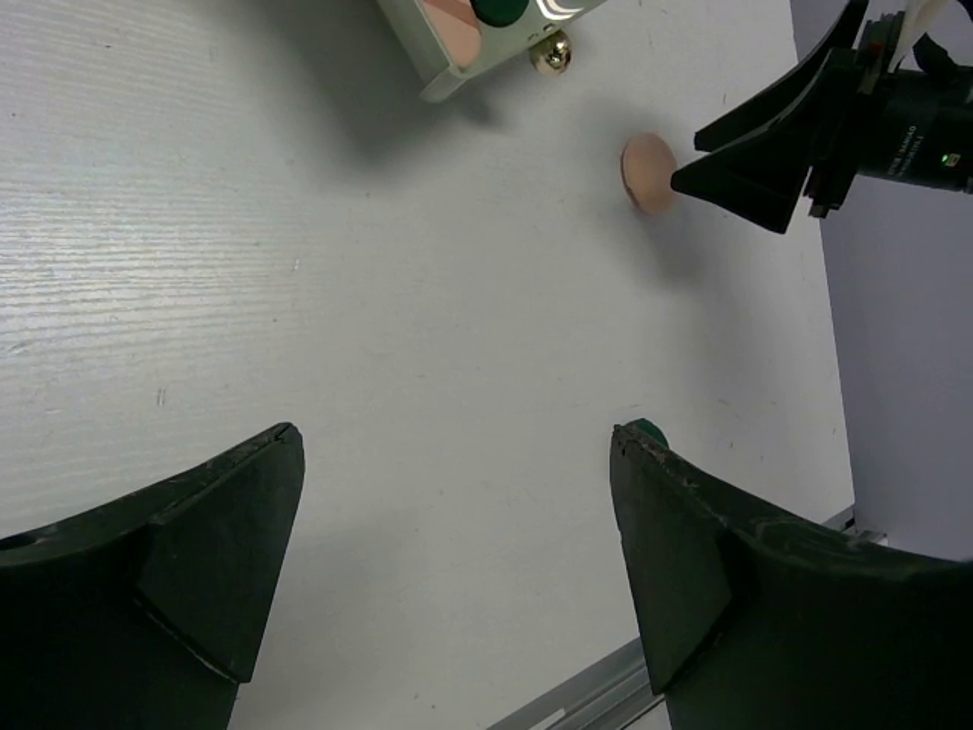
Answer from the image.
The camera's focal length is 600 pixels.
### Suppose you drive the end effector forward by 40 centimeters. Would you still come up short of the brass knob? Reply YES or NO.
NO.

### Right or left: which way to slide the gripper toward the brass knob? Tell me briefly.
Right, judging by the image.

